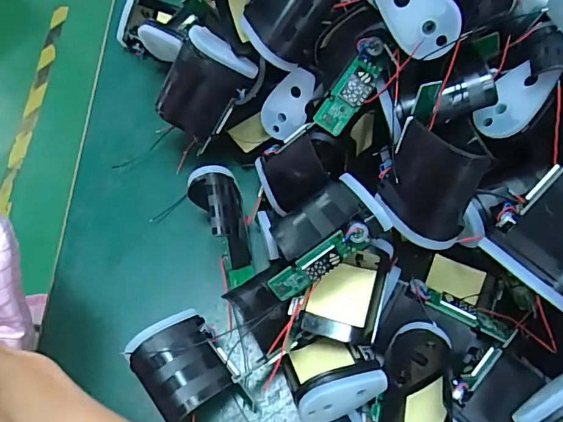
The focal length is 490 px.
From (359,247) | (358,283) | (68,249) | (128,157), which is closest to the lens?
(359,247)

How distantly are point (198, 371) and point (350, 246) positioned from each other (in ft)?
0.271

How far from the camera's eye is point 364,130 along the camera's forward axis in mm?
240

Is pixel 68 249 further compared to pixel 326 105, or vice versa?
pixel 68 249

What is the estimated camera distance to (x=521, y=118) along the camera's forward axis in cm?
18.4

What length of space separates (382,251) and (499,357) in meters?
0.062

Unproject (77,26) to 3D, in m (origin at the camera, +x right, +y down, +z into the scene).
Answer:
(-0.597, -0.542, 1.430)

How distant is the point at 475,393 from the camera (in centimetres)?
18.5

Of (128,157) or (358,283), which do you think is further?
(128,157)

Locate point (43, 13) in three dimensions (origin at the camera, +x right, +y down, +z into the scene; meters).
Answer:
(-0.727, -0.604, 1.490)

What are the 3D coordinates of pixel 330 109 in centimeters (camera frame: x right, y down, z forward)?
(1.9, -4.0, 19.1)

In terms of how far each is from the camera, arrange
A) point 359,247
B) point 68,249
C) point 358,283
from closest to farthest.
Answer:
point 359,247
point 358,283
point 68,249

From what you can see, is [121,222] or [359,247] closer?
[359,247]

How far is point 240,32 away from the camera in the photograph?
227 mm

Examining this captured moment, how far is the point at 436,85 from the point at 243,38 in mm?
100

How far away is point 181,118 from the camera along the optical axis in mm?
245

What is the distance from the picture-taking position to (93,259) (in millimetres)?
244

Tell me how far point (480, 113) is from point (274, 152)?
0.306 ft

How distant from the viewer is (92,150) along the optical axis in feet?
0.934

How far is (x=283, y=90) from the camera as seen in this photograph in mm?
233

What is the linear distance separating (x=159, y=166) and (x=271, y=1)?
0.110 m

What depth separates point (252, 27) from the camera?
0.727 feet

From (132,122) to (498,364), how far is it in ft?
0.753
